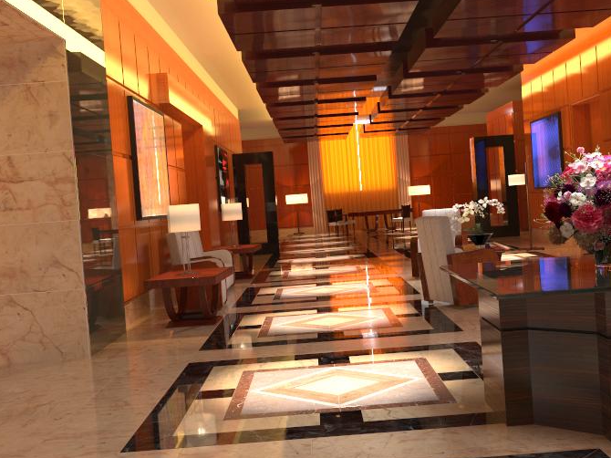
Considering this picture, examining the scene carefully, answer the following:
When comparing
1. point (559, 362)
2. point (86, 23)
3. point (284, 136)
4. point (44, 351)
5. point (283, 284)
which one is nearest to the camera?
point (559, 362)

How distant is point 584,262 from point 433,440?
1469 millimetres

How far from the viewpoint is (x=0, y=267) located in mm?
7040

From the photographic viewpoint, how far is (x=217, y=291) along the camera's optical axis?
29.7 ft

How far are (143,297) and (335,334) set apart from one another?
3334 mm

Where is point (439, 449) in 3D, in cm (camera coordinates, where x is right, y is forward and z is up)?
(63, 380, -104)

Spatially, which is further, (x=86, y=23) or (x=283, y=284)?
(x=283, y=284)

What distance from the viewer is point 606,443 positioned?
3684 mm

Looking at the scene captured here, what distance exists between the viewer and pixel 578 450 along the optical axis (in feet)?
11.9

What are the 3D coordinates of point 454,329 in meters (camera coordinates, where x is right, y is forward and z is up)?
(1.31, 7.04, -0.88)

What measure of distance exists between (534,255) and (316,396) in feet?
32.2

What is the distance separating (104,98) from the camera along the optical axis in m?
8.16

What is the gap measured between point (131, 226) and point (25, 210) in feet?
7.62

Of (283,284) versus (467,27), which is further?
(283,284)

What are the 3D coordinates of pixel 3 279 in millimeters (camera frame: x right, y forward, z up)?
(-2601, 7043, -436)

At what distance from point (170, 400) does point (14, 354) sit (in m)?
2.47

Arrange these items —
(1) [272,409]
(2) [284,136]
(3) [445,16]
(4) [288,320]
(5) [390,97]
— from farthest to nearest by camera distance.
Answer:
(2) [284,136]
(5) [390,97]
(3) [445,16]
(4) [288,320]
(1) [272,409]

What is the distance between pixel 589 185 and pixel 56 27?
4635 mm

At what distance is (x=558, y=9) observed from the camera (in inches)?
376

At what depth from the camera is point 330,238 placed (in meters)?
25.5

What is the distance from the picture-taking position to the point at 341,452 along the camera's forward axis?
12.7 ft

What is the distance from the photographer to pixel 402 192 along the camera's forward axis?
31102 millimetres
